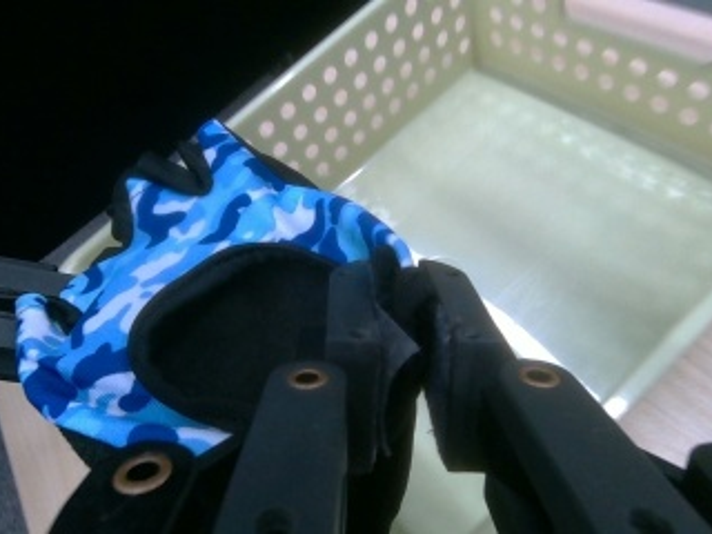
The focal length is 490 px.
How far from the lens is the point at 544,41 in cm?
27.1

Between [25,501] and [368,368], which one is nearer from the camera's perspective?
[368,368]

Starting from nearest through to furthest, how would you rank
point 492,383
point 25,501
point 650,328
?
point 492,383, point 650,328, point 25,501

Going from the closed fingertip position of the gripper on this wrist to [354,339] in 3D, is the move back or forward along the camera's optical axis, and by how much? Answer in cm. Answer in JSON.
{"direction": "back", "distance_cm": 4.0}

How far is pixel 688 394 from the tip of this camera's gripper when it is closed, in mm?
160

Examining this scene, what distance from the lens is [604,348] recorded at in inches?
8.41

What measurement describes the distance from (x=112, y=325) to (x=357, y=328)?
4.8cm

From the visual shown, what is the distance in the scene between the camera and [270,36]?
1.457ft

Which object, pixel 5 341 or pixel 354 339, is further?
pixel 5 341

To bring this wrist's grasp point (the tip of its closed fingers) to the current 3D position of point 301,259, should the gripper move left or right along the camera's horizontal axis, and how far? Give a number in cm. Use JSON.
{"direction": "left", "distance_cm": 1.8}

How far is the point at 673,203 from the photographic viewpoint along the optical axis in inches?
9.17

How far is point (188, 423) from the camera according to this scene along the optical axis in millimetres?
84

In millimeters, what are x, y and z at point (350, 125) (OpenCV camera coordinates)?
(-3, -83, 286)

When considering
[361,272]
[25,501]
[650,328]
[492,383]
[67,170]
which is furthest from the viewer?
[67,170]

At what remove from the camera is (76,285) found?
0.10 m

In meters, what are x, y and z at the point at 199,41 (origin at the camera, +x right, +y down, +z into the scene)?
(-0.134, -0.193, 0.410)

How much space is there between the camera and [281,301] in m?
0.10

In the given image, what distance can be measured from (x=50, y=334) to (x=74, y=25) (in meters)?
0.35

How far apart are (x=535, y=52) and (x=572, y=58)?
2.5 centimetres

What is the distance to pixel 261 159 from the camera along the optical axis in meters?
0.12

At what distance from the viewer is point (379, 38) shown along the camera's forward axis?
263mm

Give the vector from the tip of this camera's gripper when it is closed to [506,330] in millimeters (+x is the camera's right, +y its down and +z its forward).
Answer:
(64, 24, 118)

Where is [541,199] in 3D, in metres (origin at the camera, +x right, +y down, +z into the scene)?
(0.098, -0.036, 0.257)

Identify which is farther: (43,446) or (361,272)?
(43,446)

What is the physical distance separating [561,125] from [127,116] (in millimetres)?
343

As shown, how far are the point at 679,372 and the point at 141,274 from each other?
21.0 centimetres

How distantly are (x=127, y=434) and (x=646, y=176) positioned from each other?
25.6 cm
